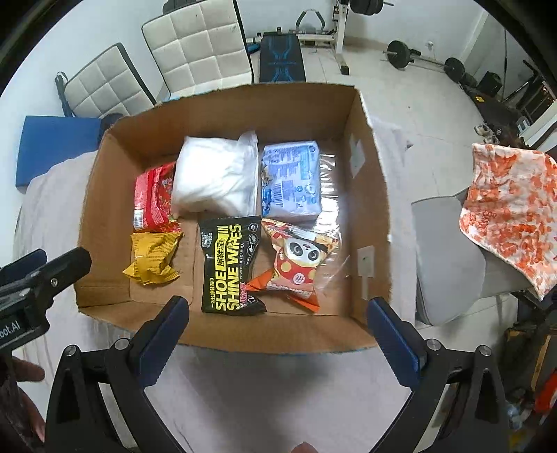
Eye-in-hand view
Q1. Where in the image can you see a cardboard box?
A1. (223, 105)

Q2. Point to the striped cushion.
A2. This image doesn't seem to have a striped cushion in it.

